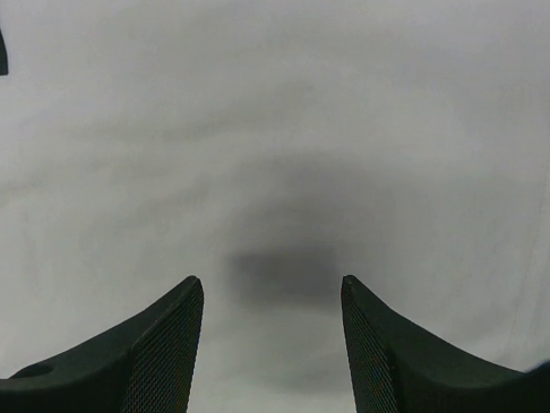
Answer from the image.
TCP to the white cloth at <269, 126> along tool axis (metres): 0.040
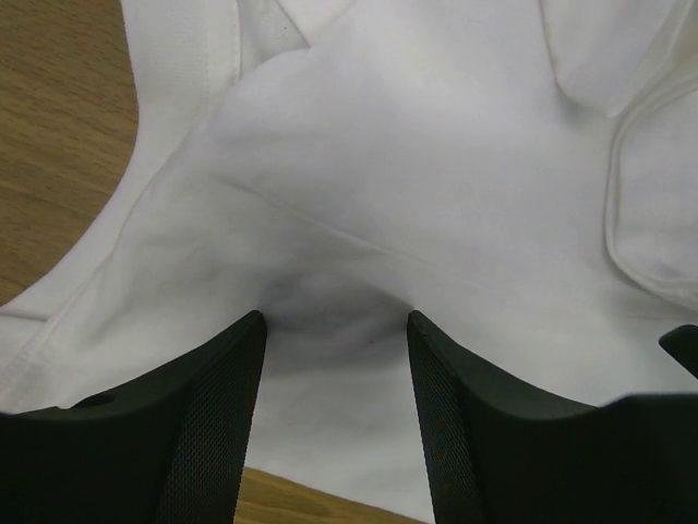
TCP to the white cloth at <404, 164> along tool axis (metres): 0.032
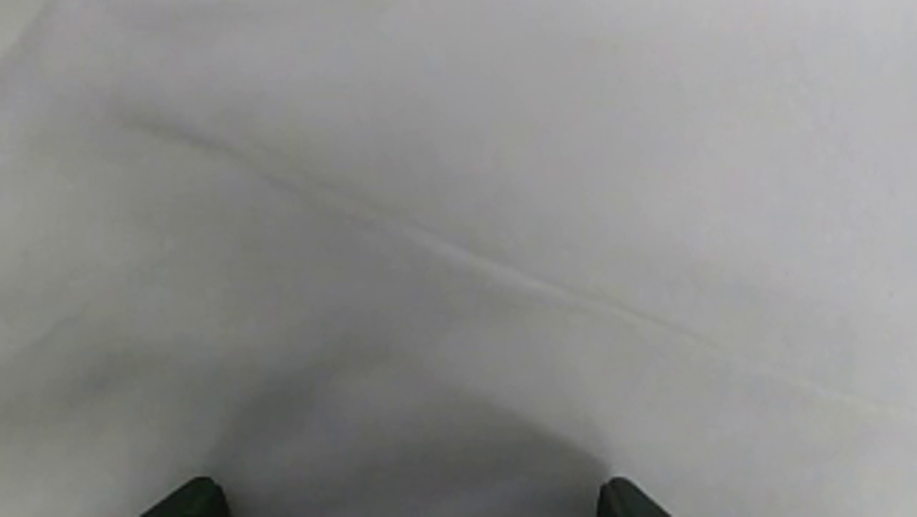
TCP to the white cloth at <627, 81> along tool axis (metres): 0.033
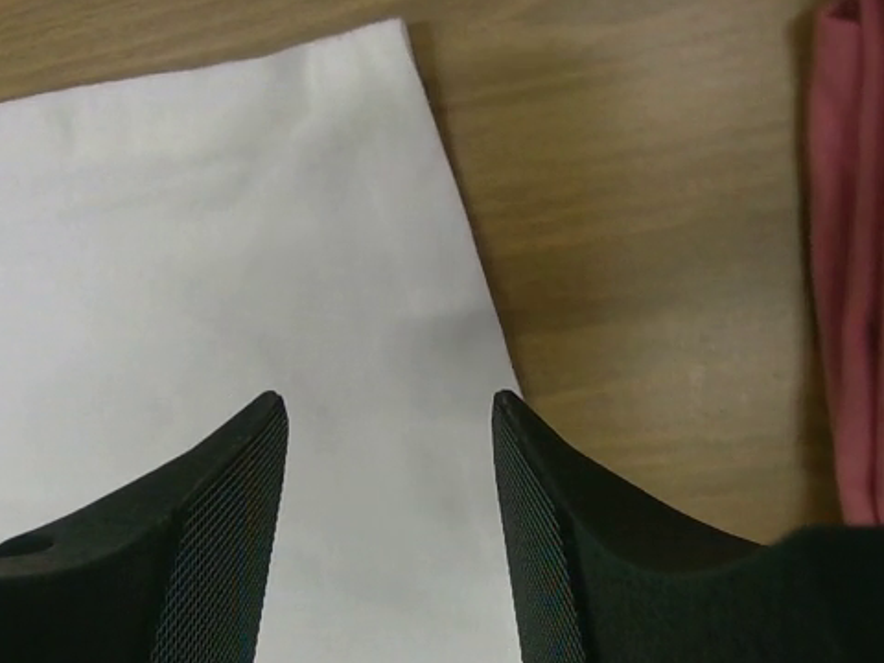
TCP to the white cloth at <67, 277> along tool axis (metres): 0.064
